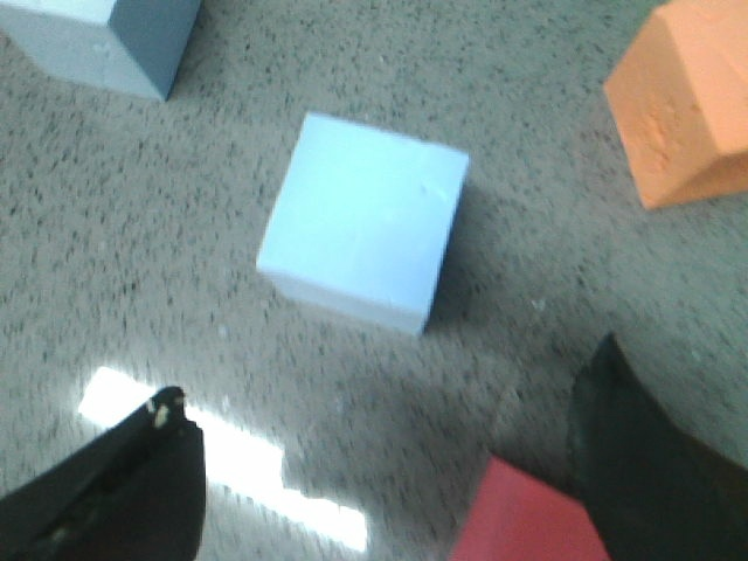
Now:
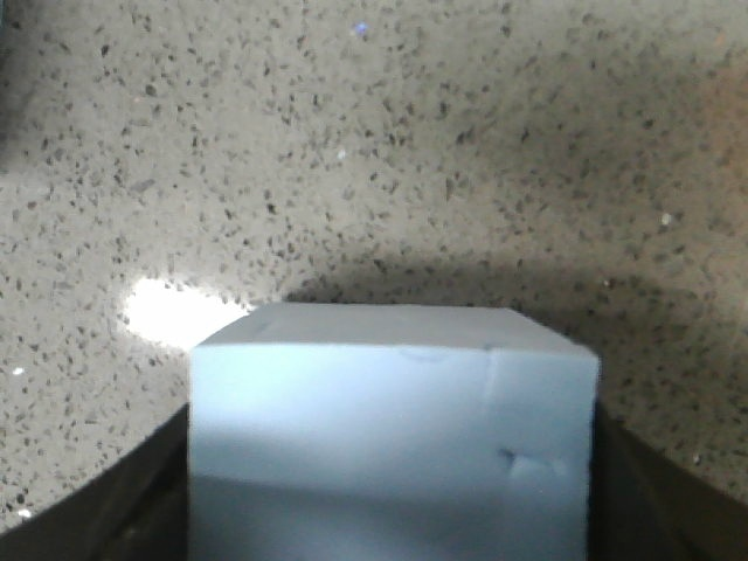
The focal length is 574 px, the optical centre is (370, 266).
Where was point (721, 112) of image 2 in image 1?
[564, 126]
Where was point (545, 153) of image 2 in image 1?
[474, 133]
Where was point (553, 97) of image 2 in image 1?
[481, 107]
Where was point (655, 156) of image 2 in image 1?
[529, 142]
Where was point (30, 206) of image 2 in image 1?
[187, 120]
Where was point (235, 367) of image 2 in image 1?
[323, 137]
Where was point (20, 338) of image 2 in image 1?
[162, 189]
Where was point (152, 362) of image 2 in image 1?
[238, 213]
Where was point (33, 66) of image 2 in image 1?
[206, 51]
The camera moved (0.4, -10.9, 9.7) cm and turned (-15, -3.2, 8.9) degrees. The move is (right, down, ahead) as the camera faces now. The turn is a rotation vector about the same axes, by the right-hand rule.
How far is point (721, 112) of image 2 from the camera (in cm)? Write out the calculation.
Same point in image 1: (564, 126)
Lens distortion: small
Corrected for the turn = (564, 126) rotated by (15, 3.2, -8.9) degrees = (585, -90)
Disparity in y = -90 − 112 = -202 px
Pixels from centre = -90 − 266 = -356 px
Depth = (focal length × move down − pixels from centre × move ahead) / disparity = (574 × (-10.9) − (-356) × 9.7) / (-202) = (-6256.6 − (-3453.2)) / (-202) = -2803.4 / (-202) = 13.9 cm
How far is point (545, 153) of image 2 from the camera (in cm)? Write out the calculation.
Same point in image 1: (474, 133)
Lens distortion: small
Corrected for the turn = (474, 133) rotated by (15, 3.2, -8.9) degrees = (484, -62)
Disparity in y = -62 − 153 = -215 px
Pixels from centre = -62 − 266 = -328 px
Depth = (focal length × move down − pixels from centre × move ahead) / disparity = (574 × (-10.9) − (-328) × 9.7) / (-215) = (-6256.6 − (-3181.6)) / (-215) = -3075 / (-215) = 14.3 cm
